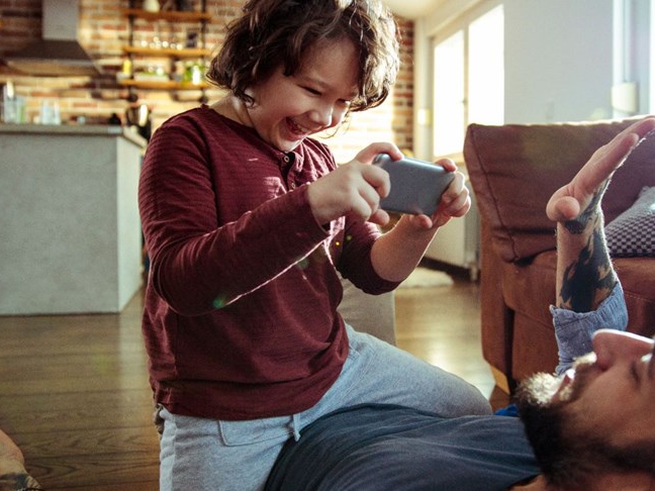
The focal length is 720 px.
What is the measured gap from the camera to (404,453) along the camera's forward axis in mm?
906

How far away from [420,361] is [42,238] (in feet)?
9.51

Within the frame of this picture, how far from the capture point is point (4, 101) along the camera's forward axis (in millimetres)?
4423

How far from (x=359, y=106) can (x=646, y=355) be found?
1.96ft

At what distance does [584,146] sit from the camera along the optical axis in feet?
6.61

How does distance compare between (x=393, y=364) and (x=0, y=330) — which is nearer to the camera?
(x=393, y=364)

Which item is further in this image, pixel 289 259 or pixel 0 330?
pixel 0 330

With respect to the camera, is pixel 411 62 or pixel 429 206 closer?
pixel 429 206

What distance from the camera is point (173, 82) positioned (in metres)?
6.29

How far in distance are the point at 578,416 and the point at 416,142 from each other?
19.7 feet

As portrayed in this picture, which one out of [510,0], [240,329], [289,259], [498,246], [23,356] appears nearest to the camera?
[289,259]

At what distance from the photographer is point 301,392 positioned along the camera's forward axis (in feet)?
3.47

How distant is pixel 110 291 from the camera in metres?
3.76

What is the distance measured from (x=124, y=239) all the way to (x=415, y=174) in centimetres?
328

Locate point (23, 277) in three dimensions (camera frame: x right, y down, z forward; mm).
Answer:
(-1512, 156, 3714)

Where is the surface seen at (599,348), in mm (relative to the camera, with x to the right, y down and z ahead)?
(304, 115, 785)

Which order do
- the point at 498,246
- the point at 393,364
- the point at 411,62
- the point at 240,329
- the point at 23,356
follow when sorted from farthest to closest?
the point at 411,62 → the point at 23,356 → the point at 498,246 → the point at 393,364 → the point at 240,329

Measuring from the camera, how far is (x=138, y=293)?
4589 millimetres

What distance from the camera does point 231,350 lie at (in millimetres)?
1019

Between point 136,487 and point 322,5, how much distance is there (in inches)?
43.7

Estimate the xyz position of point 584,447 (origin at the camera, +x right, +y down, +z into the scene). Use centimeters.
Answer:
(26, 20, 72)

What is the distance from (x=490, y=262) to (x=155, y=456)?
1096mm

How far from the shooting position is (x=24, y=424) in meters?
1.99
